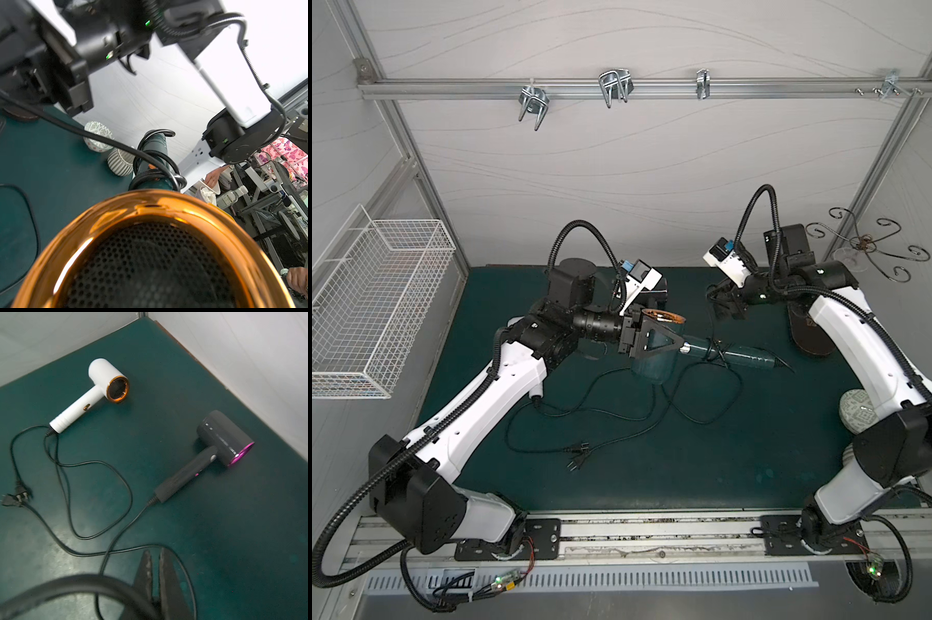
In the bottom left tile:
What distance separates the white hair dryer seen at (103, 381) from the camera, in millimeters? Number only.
466
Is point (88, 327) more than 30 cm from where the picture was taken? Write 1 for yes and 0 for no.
1
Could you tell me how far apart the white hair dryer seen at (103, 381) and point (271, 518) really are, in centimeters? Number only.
51.4
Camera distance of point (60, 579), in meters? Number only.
0.065
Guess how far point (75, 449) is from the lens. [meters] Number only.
0.467
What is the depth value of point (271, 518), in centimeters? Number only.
37.8
